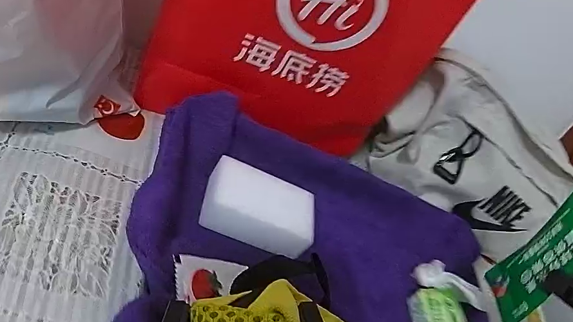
If a hook dragged the purple towel at pixel column 375, row 231 horizontally until it reached the nearer side edge of the picture, would it move right or left?
Right
Which side of the image has the purple towel at pixel column 375, row 231 in it, left or right?
Right
